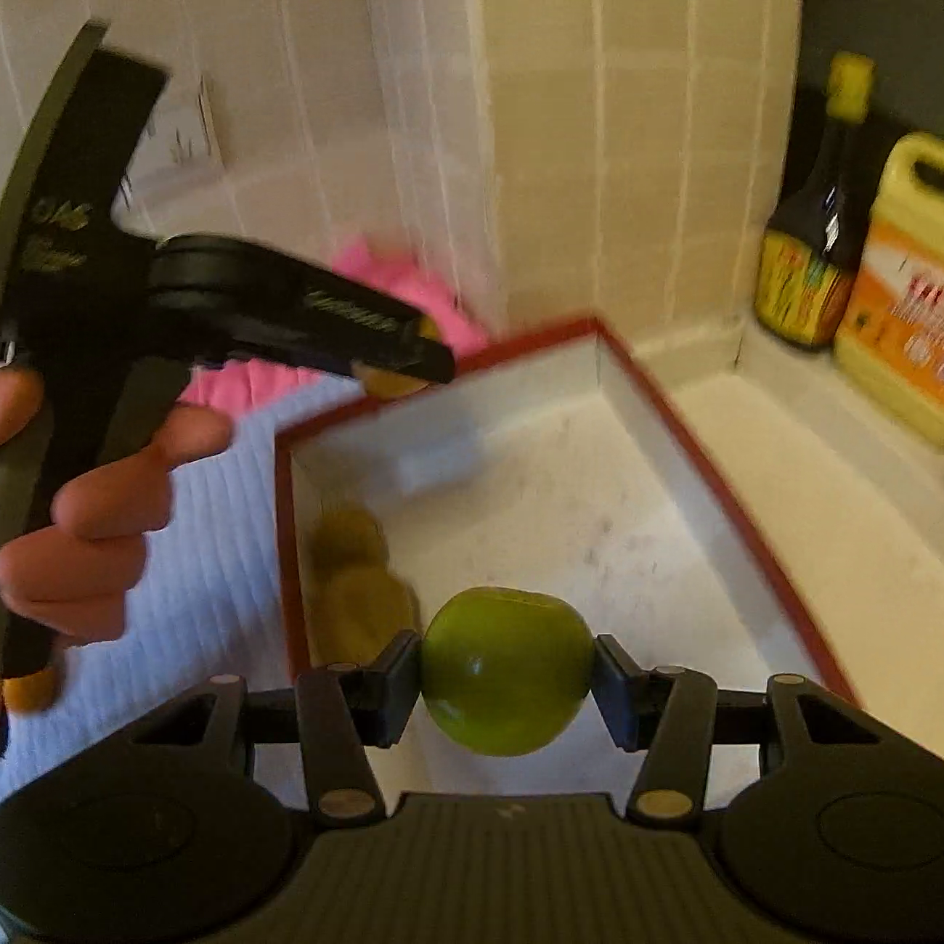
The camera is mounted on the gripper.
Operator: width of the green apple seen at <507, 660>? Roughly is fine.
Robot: Close to 4 cm.
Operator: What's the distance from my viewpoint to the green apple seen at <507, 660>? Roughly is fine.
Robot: The camera is 12 cm from the green apple seen at <507, 660>.
